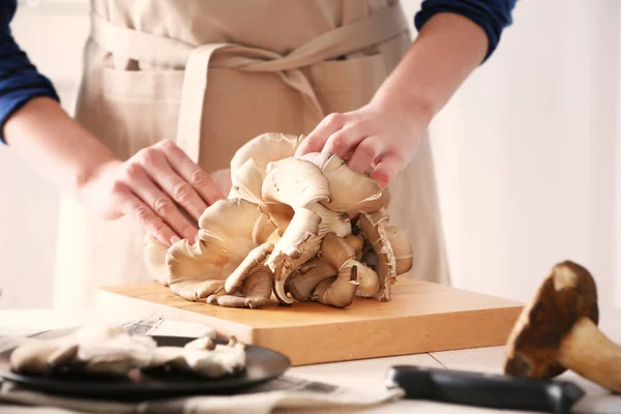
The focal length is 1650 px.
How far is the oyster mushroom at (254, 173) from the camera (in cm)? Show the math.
Edges: (228, 197), (302, 136)
Real size ≈ 9.0 cm
Apparent size = √((302 − 228)² + (197 − 136)²) = 96 px
Distance = focal length × real size / apparent size = 1650 × 9.0 / 96 = 154.7 cm
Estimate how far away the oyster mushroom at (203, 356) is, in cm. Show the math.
Edges: (153, 352), (246, 361)
Real size ≈ 7.0 cm
Apparent size = √((246 − 153)² + (361 − 352)²) = 93 px
Distance = focal length × real size / apparent size = 1650 × 7.0 / 93 = 124.2 cm
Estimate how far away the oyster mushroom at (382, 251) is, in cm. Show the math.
Edges: (365, 213), (389, 299)
Real size ≈ 8.2 cm
Apparent size = √((389 − 365)² + (299 − 213)²) = 89 px
Distance = focal length × real size / apparent size = 1650 × 8.2 / 89 = 152.0 cm
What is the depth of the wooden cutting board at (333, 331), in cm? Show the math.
Edges: (98, 318), (521, 310)
Real size ≈ 37.1 cm
Apparent size = √((521 − 98)² + (318 − 310)²) = 423 px
Distance = focal length × real size / apparent size = 1650 × 37.1 / 423 = 144.7 cm
